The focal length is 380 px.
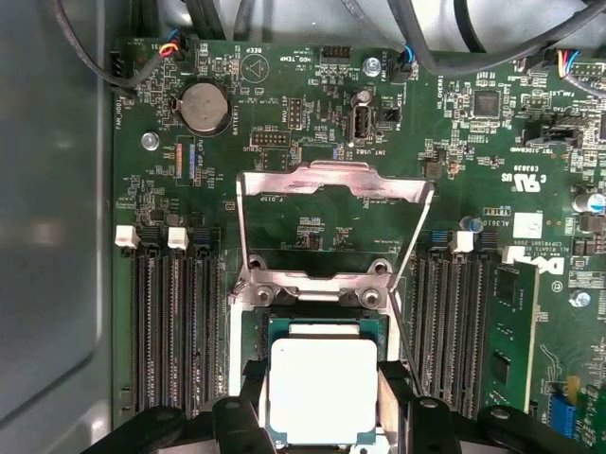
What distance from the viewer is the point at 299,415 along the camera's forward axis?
0.477 ft

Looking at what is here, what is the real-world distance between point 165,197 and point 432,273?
123 millimetres

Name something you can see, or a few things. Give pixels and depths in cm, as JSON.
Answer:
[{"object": "cpu", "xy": [322, 389], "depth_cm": 14.4}, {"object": "motherboard", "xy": [312, 76], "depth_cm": 16.3}]

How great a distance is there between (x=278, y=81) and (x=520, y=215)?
0.406 feet

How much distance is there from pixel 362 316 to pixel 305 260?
0.113ft

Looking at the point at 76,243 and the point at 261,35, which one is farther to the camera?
the point at 261,35

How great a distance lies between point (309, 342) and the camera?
14.5cm

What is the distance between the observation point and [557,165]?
0.552ft

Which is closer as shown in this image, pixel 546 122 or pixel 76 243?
pixel 76 243

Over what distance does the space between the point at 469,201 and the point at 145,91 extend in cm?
15.1

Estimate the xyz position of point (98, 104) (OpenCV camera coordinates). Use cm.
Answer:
(-8.5, -5.3, 15.3)

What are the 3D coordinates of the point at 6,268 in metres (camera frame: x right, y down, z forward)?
(-0.086, 0.011, 0.107)

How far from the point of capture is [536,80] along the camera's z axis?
16.6 cm

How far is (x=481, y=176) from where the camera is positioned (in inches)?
6.60

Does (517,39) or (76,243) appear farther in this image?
(517,39)

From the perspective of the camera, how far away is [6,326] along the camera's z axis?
108 mm

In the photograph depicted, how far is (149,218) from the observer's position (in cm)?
16.5

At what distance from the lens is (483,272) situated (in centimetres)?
16.4
